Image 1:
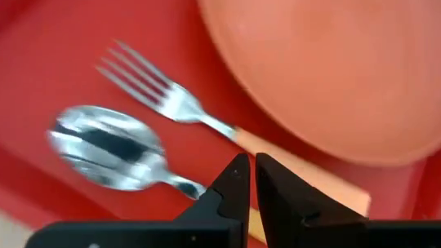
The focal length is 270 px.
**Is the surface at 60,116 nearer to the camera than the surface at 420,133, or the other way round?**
The surface at 60,116.

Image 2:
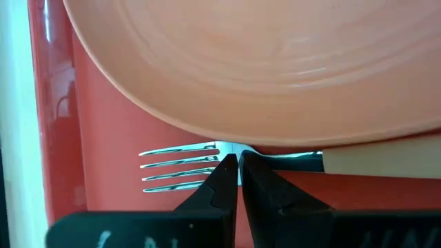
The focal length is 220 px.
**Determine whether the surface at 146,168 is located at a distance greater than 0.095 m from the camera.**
Yes.

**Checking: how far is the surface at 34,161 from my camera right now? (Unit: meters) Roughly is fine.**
0.23 m.

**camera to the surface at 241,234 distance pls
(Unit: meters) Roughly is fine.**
0.12 m.

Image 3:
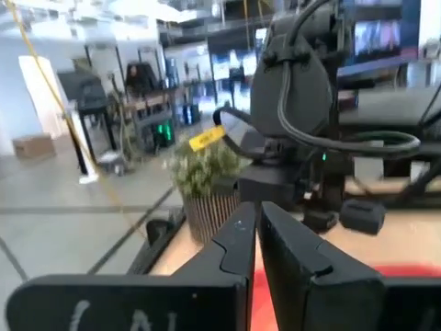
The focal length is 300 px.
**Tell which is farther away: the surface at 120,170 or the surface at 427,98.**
The surface at 120,170.

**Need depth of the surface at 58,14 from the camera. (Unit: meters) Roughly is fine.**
5.29 m.

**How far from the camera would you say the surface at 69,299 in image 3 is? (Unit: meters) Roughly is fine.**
0.04 m.

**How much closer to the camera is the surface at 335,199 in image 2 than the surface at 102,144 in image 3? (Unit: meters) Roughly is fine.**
5.06 m.

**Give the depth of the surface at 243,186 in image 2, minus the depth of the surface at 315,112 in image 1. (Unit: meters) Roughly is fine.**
-0.12 m.

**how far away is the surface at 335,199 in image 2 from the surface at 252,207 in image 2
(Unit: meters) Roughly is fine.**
0.04 m.

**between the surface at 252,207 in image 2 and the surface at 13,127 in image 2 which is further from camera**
The surface at 13,127 in image 2.

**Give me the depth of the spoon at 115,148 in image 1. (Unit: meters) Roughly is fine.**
0.16 m.

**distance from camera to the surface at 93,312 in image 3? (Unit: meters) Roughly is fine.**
0.04 m.

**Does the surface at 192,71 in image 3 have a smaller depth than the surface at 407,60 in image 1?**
No.

